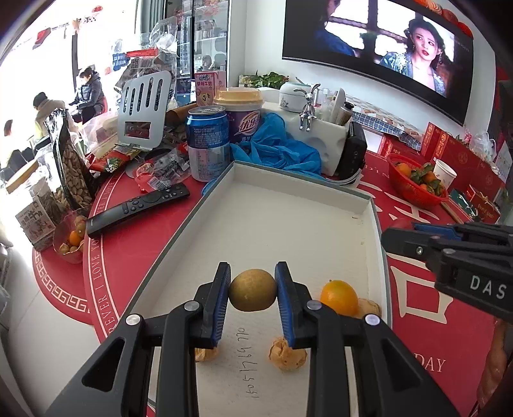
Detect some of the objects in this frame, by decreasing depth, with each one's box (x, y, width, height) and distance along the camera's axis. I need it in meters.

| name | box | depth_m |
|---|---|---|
| blue cloth | [231, 113, 94, 67] | 0.312 |
| red fruit basket | [387, 154, 62, 55] | 0.277 |
| grey slotted spatula | [118, 71, 53, 80] | 0.249 |
| white shallow tray | [122, 163, 269, 254] | 0.243 |
| blue silver can | [187, 106, 43, 76] | 0.233 |
| black remote control | [86, 183, 104, 55] | 0.199 |
| orange tangerine | [319, 280, 39, 36] | 0.140 |
| walnut | [354, 298, 28, 21] | 0.138 |
| walnut | [269, 336, 38, 34] | 0.111 |
| walnut | [195, 347, 23, 15] | 0.108 |

